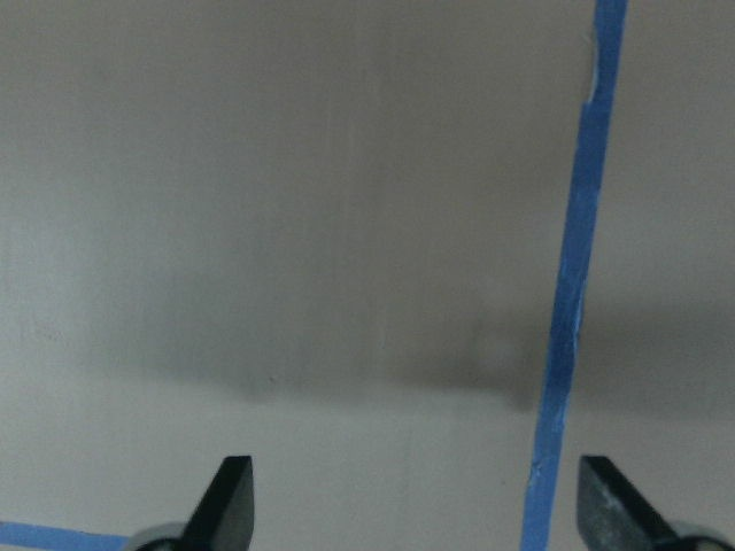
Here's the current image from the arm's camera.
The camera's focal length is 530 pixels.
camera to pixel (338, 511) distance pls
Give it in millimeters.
205 mm
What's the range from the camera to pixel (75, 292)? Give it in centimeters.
19.8 cm
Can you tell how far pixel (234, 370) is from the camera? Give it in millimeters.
199 mm
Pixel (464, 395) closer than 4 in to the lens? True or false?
false
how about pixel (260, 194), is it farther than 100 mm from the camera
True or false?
true
